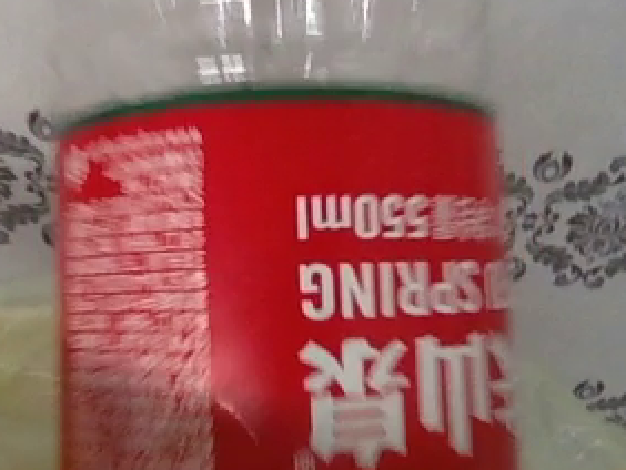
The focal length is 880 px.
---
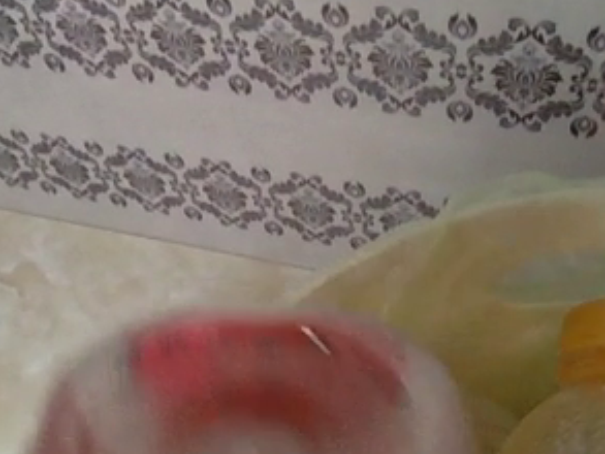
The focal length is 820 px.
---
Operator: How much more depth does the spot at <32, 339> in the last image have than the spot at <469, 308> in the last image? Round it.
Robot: 32 centimetres
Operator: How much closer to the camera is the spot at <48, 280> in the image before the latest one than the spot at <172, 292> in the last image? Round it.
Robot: 23 centimetres
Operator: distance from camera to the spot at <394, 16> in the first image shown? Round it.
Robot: 27 centimetres
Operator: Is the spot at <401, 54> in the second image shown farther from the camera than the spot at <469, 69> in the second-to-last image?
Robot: Yes
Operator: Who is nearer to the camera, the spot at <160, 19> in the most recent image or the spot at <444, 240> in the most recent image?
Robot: The spot at <444, 240> in the most recent image
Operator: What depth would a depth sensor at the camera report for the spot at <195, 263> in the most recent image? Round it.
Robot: 59 centimetres
